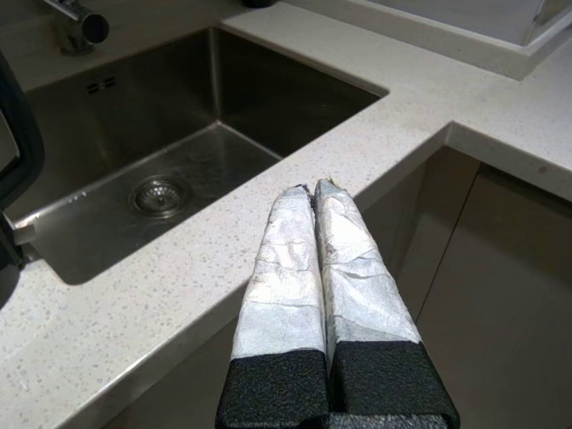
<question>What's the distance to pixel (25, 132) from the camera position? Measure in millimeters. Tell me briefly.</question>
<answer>The camera sees pixel (25, 132) at a depth of 319mm.</answer>
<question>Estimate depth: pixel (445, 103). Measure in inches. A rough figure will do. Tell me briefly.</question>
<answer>From the viewpoint of this photo, pixel (445, 103) is 25in away.</answer>
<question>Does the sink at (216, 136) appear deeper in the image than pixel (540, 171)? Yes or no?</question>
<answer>yes</answer>
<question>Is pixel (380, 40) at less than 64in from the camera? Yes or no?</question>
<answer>yes</answer>
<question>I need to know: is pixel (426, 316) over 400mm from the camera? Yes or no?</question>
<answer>yes</answer>
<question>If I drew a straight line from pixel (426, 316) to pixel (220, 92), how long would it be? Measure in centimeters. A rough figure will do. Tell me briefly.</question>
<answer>Pixel (426, 316) and pixel (220, 92) are 60cm apart.</answer>
